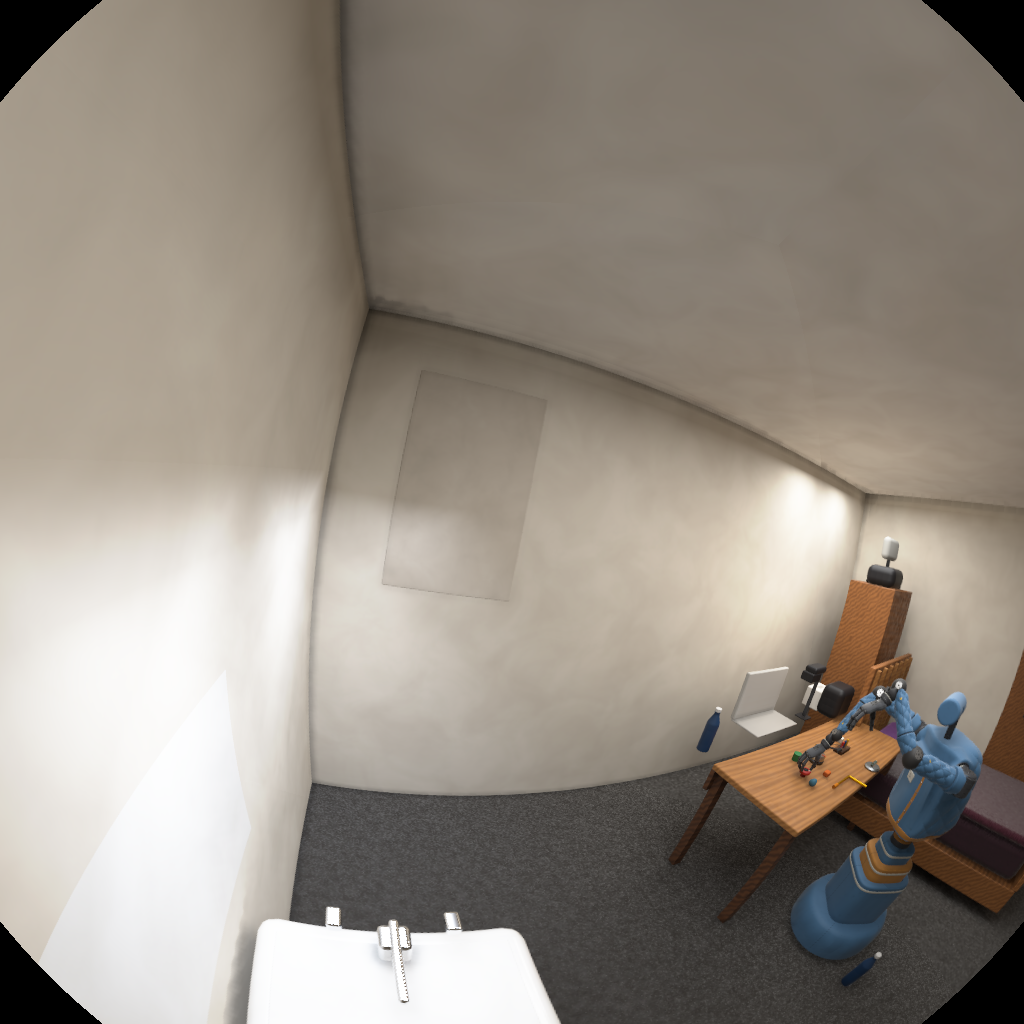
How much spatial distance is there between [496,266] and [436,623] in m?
1.540

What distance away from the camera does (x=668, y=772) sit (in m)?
2.378

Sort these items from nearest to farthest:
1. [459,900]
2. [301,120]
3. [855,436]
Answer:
[301,120] → [459,900] → [855,436]

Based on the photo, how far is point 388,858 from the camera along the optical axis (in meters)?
1.323

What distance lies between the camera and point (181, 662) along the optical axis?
0.463m

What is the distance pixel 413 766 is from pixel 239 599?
1648 millimetres

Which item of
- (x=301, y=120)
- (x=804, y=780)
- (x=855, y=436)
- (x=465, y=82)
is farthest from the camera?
(x=855, y=436)

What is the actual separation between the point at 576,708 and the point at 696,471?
1551mm

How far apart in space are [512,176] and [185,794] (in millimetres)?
1439

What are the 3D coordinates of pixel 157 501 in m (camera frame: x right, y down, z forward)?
(-0.481, -0.014, 0.384)

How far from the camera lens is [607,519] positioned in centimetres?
200.7

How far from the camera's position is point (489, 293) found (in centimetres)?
133.8

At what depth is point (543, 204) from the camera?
30.80 inches

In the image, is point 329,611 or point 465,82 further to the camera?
point 329,611

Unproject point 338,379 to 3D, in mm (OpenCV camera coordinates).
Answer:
(-688, -526, 1405)

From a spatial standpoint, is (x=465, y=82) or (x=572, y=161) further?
(x=572, y=161)

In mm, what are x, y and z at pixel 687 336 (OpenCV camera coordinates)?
(679, -679, 1322)

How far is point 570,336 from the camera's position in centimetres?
160.8

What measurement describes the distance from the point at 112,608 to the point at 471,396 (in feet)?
5.362

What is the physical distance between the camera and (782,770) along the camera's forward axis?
1350 millimetres

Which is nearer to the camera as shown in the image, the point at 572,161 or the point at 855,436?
the point at 572,161

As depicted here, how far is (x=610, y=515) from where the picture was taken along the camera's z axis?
2.010 m

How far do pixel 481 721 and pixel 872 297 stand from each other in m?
2.439
